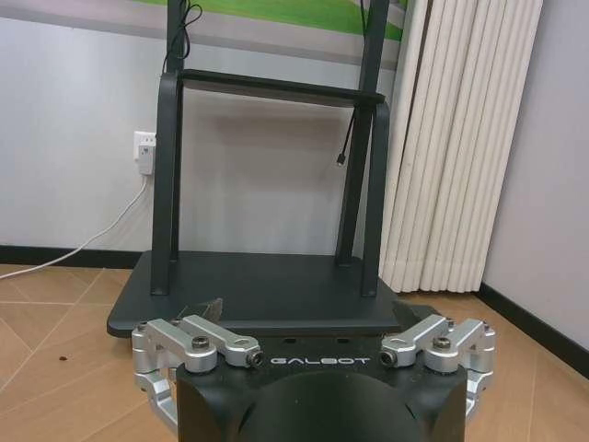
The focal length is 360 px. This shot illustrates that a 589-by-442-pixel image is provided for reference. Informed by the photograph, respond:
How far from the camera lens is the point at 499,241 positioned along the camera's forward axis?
1.145 metres

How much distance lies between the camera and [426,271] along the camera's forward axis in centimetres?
114.3

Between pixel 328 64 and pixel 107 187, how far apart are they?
0.754 m

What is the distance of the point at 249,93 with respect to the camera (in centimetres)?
91.7

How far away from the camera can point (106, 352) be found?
74.8 centimetres

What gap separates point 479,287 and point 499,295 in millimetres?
80

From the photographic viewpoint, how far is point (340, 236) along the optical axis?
1.125 metres

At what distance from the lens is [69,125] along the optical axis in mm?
1010

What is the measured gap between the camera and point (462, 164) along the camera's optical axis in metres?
1.063

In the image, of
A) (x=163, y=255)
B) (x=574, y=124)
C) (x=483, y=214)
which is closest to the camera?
(x=163, y=255)

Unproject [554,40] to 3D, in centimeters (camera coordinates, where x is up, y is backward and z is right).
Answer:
(50.1, -97.3, 71.8)

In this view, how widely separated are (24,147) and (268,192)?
0.707m

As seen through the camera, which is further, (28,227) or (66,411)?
(28,227)

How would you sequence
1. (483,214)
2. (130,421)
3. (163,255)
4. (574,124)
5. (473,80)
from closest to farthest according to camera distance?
1. (130,421)
2. (163,255)
3. (574,124)
4. (473,80)
5. (483,214)

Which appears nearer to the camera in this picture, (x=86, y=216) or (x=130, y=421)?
(x=130, y=421)

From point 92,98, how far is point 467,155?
1087mm

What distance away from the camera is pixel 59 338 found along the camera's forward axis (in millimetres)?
775

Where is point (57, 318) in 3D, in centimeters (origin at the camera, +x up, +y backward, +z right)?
(-22.3, -84.5, -55.2)

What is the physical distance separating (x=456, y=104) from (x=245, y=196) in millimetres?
678

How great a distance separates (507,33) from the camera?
980 mm

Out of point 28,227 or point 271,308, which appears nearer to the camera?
point 271,308

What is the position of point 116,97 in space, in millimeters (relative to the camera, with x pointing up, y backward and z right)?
(358, -1008, -491)

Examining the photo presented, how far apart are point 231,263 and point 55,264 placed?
0.553 meters
